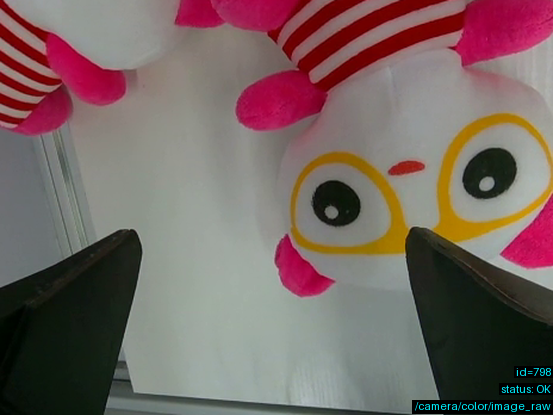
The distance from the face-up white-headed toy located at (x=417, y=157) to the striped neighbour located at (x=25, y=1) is 19 cm.
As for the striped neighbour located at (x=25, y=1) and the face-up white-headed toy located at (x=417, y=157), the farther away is the striped neighbour.
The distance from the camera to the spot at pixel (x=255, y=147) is 28 cm.
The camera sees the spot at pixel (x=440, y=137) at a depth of 17 cm.
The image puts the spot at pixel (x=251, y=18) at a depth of 19 cm.
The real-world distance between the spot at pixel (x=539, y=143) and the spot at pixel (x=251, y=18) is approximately 13 cm.
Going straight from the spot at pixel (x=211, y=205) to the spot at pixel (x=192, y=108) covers 6 cm.
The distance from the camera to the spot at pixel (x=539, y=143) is 18 cm.
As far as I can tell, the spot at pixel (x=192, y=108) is 28 cm from the camera.
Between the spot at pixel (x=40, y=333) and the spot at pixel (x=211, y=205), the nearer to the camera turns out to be the spot at pixel (x=40, y=333).
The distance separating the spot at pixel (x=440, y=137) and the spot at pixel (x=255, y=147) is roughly 13 cm.
